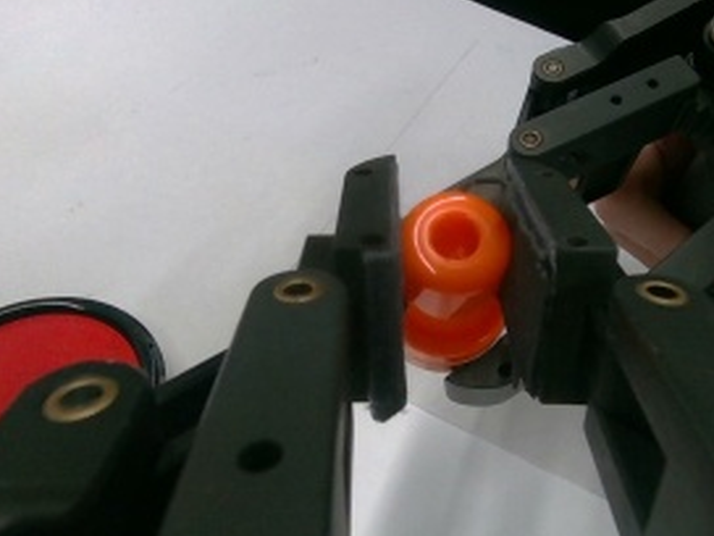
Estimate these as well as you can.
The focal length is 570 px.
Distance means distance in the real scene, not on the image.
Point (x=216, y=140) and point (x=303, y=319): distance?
Approximately 222 mm.
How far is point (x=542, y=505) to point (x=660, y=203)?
Approximately 106 mm.
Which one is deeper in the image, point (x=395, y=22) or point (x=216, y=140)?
Point (x=395, y=22).
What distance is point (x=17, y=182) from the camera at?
Approximately 238 mm.
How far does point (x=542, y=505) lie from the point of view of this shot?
Approximately 184 mm.
